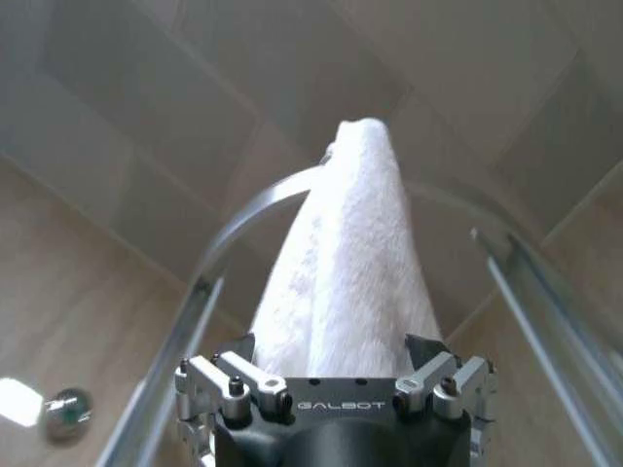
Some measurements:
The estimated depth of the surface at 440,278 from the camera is 107.7 cm.
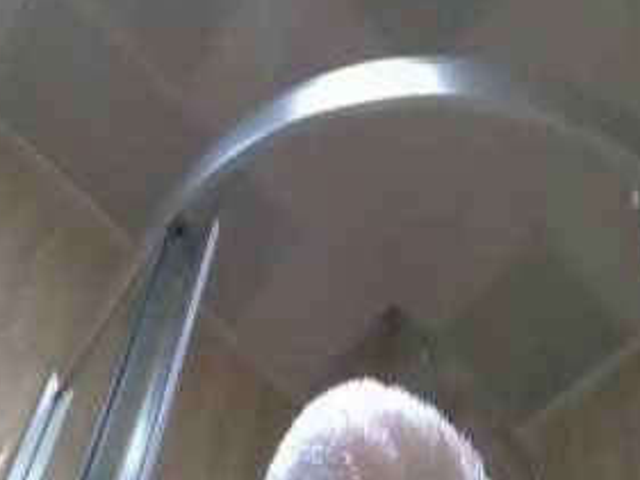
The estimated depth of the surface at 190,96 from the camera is 132.6 cm.
